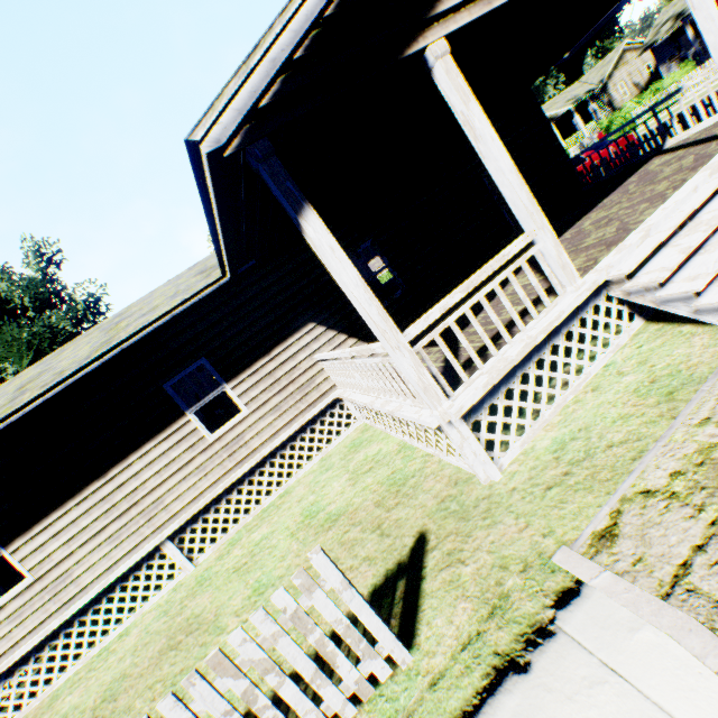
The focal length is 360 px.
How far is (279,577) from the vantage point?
17.8 feet

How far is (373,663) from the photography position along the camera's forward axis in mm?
2961

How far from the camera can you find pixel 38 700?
7.00m

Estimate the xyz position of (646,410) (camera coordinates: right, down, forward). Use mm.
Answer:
(3011, 534, 3756)

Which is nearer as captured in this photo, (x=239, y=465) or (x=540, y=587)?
(x=540, y=587)

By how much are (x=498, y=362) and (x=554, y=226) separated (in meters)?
7.24

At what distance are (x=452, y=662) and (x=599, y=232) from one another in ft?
22.8

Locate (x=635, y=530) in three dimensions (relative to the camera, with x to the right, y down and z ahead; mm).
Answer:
(2157, 1335, 2801)

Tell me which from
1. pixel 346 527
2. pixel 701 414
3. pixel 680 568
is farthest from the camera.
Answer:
pixel 346 527

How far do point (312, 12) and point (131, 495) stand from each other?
27.9 ft

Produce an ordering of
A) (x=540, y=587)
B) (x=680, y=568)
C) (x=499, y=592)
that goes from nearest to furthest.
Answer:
1. (x=680, y=568)
2. (x=540, y=587)
3. (x=499, y=592)

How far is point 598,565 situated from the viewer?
2680 millimetres

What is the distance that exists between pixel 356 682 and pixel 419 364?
2.87 m

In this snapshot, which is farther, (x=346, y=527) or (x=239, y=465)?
(x=239, y=465)

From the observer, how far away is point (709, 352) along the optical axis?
388cm

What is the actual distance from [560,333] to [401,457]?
319 cm

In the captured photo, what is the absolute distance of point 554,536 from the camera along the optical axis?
3199mm

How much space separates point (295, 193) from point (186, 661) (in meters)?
6.40

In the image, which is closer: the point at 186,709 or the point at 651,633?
the point at 651,633

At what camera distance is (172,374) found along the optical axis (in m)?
7.76

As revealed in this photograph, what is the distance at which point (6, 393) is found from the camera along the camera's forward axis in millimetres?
8633

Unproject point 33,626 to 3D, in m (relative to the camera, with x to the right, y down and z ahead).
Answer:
(-6.31, 5.18, 6.95)

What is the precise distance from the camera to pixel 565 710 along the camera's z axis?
2.12 metres
